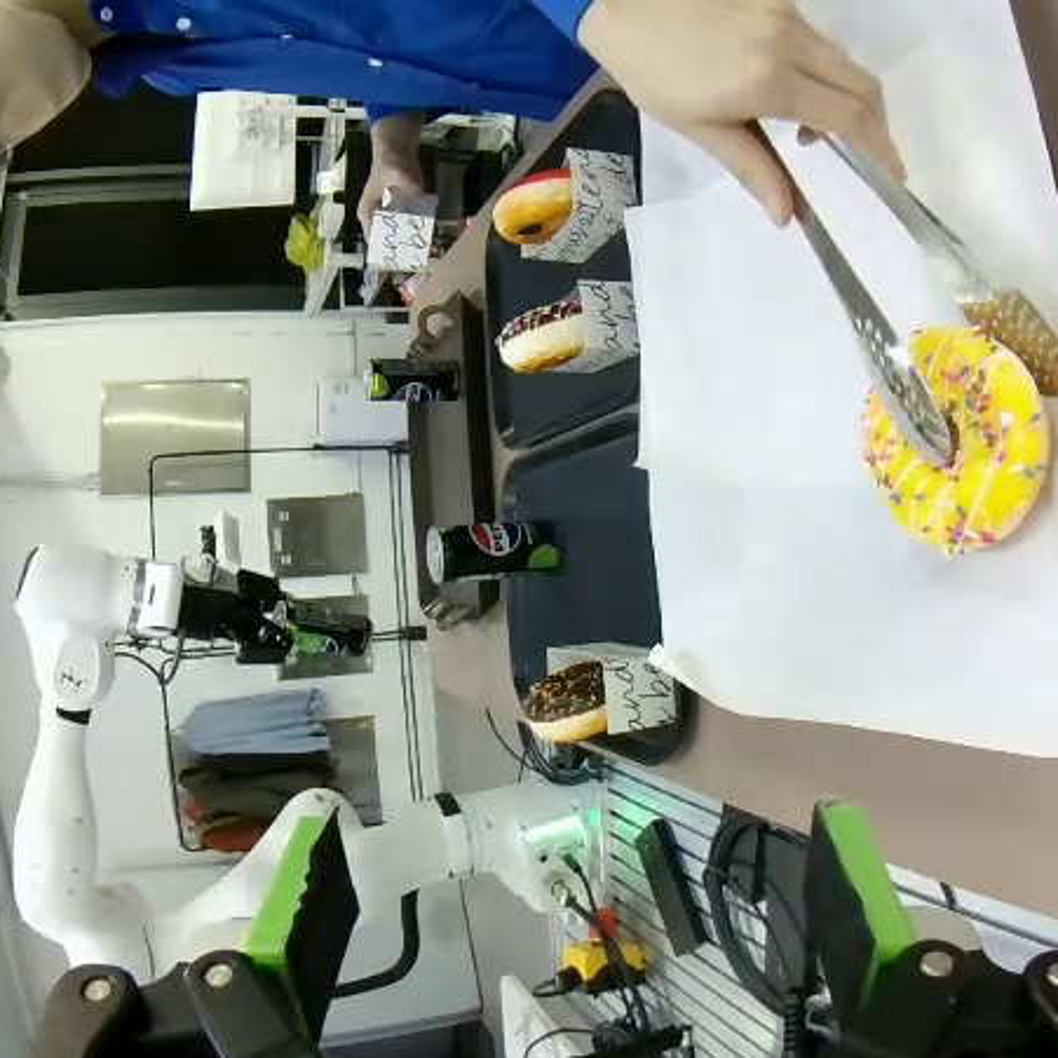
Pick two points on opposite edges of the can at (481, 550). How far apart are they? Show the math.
Actual span ≈ 10.9 cm
Endpoints: (428, 555), (554, 544)
Span in pixels = √((554 − 428)² + (555 − 544)²) = 126 px
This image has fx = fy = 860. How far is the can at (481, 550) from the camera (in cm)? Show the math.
Distance = focal length × actual span ÷ span in pixels = 860 × 10.9 ÷ 126 = 74.4 cm
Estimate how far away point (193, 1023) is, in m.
0.089
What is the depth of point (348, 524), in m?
3.273
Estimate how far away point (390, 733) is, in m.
3.220
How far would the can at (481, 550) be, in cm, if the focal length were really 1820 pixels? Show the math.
Distance = focal length × actual span ÷ span in pixels = 1820 × 10.9 ÷ 126 = 157.4 cm
